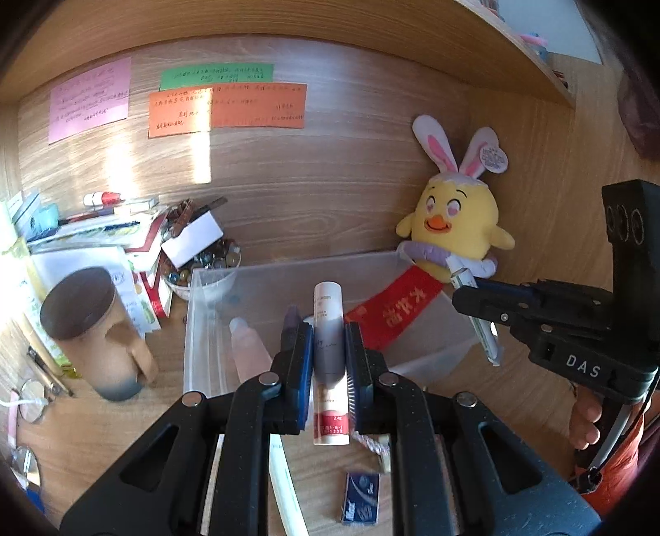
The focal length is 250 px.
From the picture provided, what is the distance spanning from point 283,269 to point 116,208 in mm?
225

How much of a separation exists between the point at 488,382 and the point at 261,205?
1.255 ft

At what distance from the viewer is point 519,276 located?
0.341 m

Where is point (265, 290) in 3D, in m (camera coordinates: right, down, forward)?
(-0.074, 0.027, 0.283)

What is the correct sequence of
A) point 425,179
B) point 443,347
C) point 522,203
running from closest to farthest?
point 443,347 → point 522,203 → point 425,179

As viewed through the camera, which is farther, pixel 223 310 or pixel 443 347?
pixel 223 310

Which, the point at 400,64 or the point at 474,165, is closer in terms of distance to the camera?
the point at 400,64

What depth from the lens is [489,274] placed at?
32.0 centimetres

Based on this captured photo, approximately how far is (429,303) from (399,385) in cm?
20.9

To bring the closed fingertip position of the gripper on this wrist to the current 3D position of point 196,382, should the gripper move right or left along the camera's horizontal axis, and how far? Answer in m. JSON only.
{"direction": "left", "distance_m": 0.096}

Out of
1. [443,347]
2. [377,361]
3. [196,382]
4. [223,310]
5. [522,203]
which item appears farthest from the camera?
[522,203]

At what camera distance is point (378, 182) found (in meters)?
0.397

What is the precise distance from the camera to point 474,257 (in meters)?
0.331

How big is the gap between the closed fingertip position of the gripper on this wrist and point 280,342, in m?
0.160

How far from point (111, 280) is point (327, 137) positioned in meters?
0.316

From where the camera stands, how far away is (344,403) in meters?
0.098

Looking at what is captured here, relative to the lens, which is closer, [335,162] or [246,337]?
[246,337]

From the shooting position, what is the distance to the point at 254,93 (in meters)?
0.254

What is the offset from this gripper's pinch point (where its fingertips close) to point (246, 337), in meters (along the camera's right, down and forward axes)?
(-0.084, 0.037, 0.109)

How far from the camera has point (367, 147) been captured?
0.355 m

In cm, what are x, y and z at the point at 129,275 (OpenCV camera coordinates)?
(-20.2, 0.9, 19.7)

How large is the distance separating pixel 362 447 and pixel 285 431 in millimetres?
164

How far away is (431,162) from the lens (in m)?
0.406

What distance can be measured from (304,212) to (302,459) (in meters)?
0.323

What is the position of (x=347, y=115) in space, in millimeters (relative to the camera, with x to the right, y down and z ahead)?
(25, -216, 315)

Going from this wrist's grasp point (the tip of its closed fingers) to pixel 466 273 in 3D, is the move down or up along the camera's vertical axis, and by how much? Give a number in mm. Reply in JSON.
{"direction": "up", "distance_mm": 30}

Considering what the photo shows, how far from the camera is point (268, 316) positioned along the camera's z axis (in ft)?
0.984
